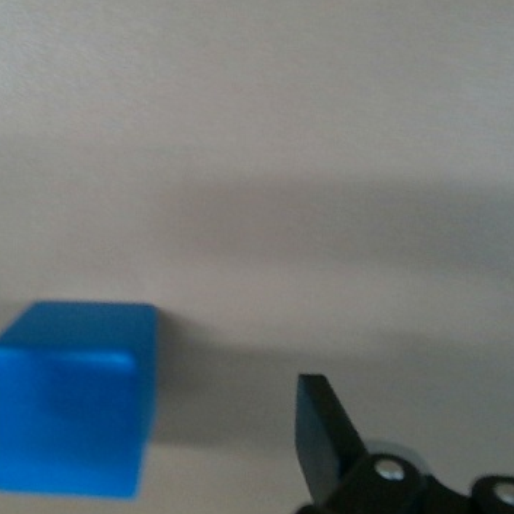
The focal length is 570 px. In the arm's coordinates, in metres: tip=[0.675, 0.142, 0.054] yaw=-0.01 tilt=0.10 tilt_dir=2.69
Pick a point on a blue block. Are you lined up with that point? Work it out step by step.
Blue block: at (69, 412)
Where the gripper would land: (140, 376)
Gap right in the picture ~ -0.022 m
Gap up in the picture ~ -0.011 m
Picture right, in the arm's axes = (cos(yaw), sin(yaw)) = (cos(-0.01), sin(-0.01)) = (1.000, -0.010)
Picture up, in the arm's axes = (-sin(yaw), cos(yaw)) = (0.010, 1.000)
Move = gap right * picture right + gap up * picture up = -0.022 * (1.000, -0.010) + (-0.011) * (0.010, 1.000) = (-0.022, -0.011) m
Goal = tip + move = (0.675, 0.142) + (-0.022, -0.011) = (0.653, 0.131) m
Distance to move = sqrt((-0.022)**2 + (-0.011)**2) = 0.025 m
Lined up (within 0.02 m)? 0.025 >= 0.02, so no
